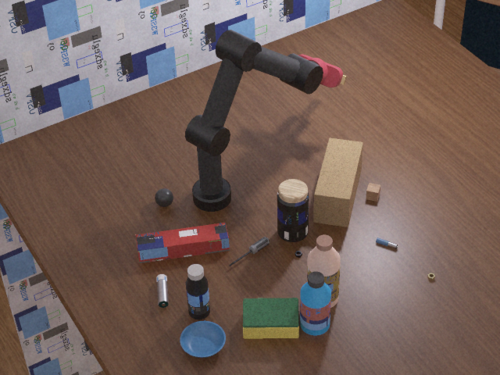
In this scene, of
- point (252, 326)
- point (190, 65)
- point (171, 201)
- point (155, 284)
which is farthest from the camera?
point (190, 65)

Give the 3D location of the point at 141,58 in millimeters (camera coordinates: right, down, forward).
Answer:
(-255, -304, 2485)

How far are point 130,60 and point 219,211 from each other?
471 millimetres

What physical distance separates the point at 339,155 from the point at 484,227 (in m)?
0.336

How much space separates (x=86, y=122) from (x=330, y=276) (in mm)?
792

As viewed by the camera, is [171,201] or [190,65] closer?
[171,201]

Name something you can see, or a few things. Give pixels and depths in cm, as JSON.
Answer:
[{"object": "box", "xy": [182, 242], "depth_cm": 212.3}, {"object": "sponge", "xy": [270, 318], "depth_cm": 197.3}]

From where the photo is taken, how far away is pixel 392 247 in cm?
214.2

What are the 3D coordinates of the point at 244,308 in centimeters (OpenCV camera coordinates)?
(-1.1, 22.8, 199.3)

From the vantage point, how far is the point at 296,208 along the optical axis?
2.093m

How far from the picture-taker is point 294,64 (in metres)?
2.135

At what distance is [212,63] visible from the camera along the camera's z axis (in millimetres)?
2615

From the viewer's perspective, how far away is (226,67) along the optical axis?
6.822 ft

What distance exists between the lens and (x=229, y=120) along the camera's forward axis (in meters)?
2.455

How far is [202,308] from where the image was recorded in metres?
2.006

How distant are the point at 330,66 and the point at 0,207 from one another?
2.862 feet

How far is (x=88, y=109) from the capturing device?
98.16 inches

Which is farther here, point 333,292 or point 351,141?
point 351,141
